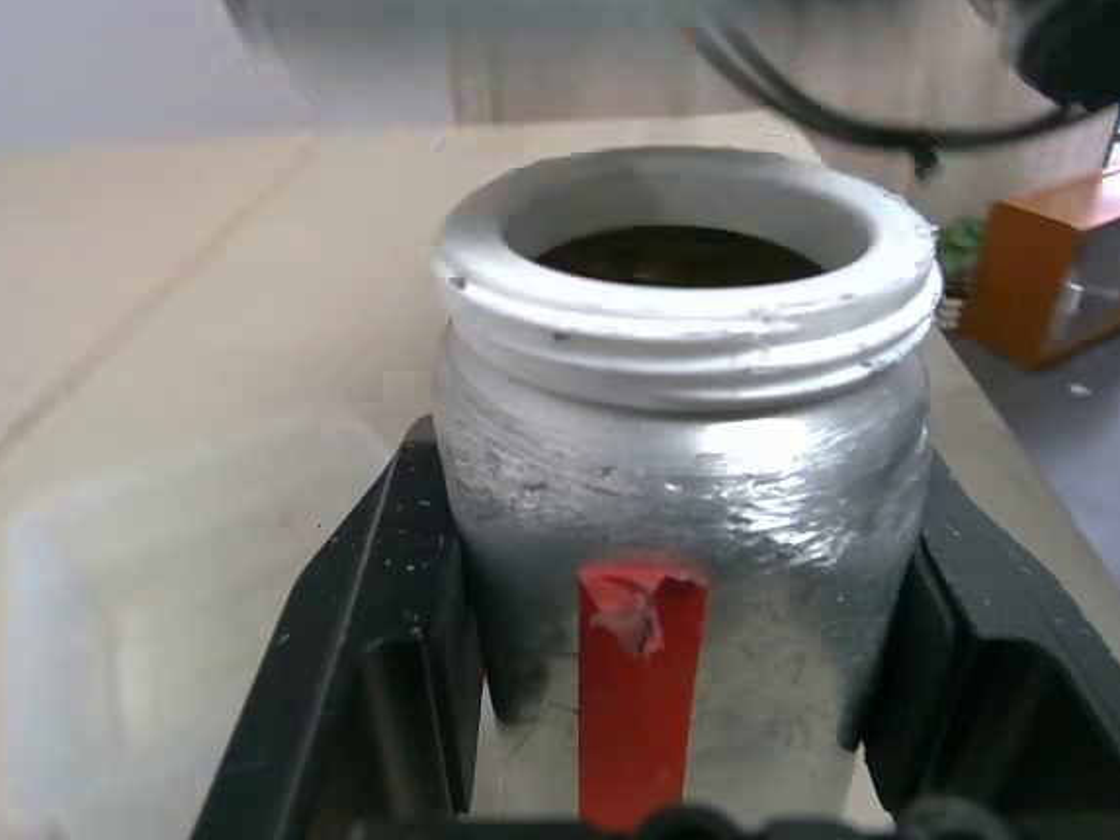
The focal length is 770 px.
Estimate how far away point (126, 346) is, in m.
0.379
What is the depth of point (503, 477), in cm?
6.1
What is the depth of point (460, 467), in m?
0.064
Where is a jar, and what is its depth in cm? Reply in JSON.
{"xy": [681, 376], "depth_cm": 5.3}
